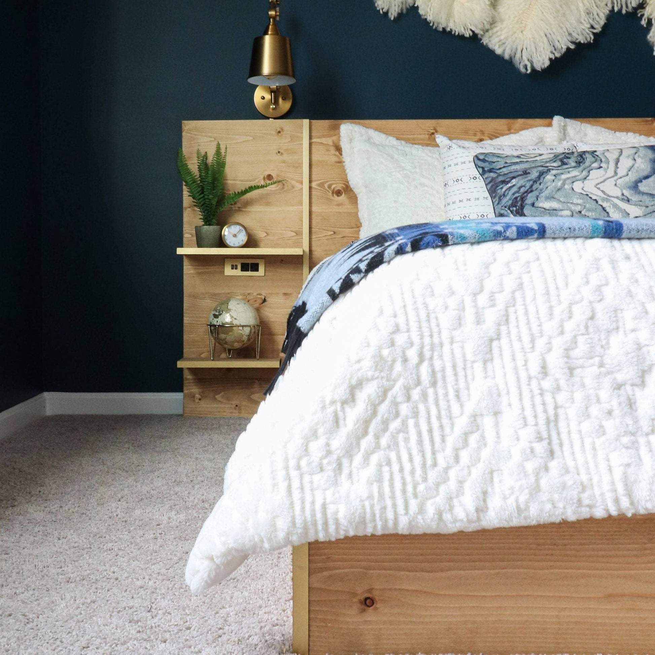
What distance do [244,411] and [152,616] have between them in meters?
1.64

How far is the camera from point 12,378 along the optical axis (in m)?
2.43

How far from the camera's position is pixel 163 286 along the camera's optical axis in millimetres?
2709

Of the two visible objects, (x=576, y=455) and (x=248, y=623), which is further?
(x=248, y=623)

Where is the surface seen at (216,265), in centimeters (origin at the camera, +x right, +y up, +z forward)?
(-45, 25, 268)

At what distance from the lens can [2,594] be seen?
115 cm

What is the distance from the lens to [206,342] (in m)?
2.68

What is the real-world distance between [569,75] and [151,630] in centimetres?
257

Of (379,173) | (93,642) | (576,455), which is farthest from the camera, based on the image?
(379,173)

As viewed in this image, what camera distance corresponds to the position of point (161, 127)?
105 inches

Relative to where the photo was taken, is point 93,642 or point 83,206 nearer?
point 93,642

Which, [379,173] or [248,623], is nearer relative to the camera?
[248,623]

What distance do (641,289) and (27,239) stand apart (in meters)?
2.31

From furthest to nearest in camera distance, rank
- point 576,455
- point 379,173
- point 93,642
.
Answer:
point 379,173, point 93,642, point 576,455

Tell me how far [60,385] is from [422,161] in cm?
170

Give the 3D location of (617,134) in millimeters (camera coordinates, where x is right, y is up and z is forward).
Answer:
(1098, 733, 2510)

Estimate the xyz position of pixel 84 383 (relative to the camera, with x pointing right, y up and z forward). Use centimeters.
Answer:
(-100, -23, 271)

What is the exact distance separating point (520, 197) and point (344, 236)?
972mm

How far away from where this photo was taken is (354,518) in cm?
79

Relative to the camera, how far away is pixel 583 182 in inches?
72.4

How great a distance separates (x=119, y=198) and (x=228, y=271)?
528 mm

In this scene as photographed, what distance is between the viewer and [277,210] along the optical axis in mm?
2678

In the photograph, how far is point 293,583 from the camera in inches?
35.4
